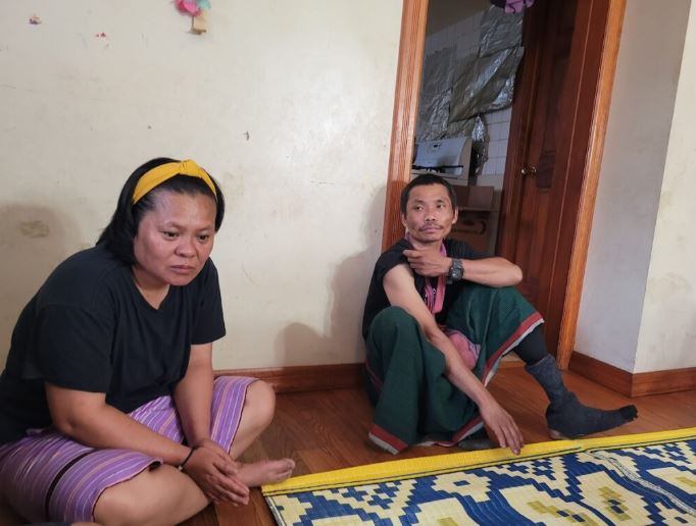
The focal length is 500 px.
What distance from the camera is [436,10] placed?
12.0 ft

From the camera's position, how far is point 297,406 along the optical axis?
163 cm

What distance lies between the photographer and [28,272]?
1.36 m

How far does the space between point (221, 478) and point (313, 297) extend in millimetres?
875

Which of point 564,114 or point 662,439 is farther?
point 564,114

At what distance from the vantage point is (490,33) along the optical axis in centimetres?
314

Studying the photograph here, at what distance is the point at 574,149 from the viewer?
215 cm

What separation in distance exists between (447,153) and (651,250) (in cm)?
167

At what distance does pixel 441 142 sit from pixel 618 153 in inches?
60.4

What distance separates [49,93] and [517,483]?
1.54 meters

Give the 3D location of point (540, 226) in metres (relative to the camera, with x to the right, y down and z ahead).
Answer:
(0.96, -0.18, 2.50)

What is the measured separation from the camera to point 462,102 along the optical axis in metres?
3.41

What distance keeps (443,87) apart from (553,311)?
2.08m

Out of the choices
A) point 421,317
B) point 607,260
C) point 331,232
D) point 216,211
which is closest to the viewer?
point 216,211

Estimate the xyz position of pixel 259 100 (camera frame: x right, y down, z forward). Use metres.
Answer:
(-0.27, -0.50, 1.53)

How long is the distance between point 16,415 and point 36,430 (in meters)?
0.05

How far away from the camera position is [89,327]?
32.5 inches

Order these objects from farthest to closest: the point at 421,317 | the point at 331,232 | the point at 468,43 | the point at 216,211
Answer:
the point at 468,43, the point at 331,232, the point at 421,317, the point at 216,211

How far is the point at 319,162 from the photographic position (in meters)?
1.64

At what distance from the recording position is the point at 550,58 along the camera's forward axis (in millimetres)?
2631

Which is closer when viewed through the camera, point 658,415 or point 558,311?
point 658,415

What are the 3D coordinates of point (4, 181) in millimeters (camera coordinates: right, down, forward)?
(-891, -210, 1293)
